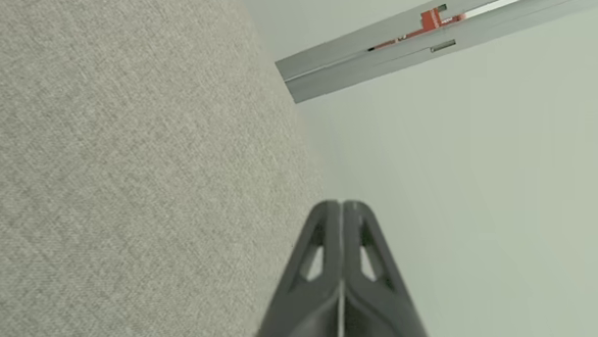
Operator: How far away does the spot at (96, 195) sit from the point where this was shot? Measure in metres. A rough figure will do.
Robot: 0.19 metres
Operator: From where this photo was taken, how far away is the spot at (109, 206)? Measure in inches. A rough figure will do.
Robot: 8 inches
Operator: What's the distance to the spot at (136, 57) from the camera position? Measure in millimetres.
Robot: 239 millimetres
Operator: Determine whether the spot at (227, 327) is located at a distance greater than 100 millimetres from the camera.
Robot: yes
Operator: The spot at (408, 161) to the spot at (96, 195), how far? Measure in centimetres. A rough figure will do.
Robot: 65 centimetres
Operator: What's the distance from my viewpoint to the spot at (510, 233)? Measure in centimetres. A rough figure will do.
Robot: 82 centimetres
